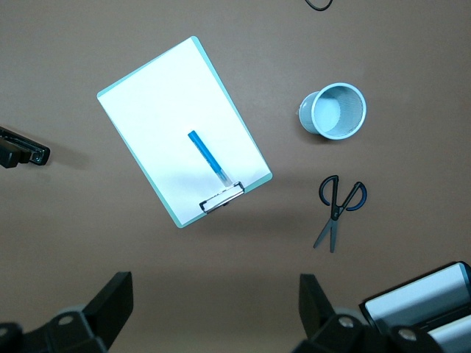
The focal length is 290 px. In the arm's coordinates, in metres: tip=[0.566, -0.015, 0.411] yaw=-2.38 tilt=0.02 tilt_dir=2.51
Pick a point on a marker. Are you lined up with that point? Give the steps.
Marker: at (206, 157)
Going straight down, the gripper lands at: (229, 179)
Offset right in the picture ~ -0.043 m
Offset up in the picture ~ 0.044 m
Picture right, in the arm's axes = (cos(yaw), sin(yaw)) = (cos(-2.38), sin(-2.38)) = (-0.724, -0.690)
Picture up, in the arm's axes = (-sin(yaw), cos(yaw)) = (0.690, -0.724)
Move = offset right * picture right + offset up * picture up = -0.043 * (-0.724, -0.690) + 0.044 * (0.690, -0.724) = (0.061, -0.002) m
New position = tip + move = (0.566, -0.015) + (0.061, -0.002) = (0.627, -0.017) m
Distance to move = sqrt(0.061**2 + (-0.002)**2) = 0.061 m
Lined up (within 0.02 m)? 0.061 >= 0.02, so no
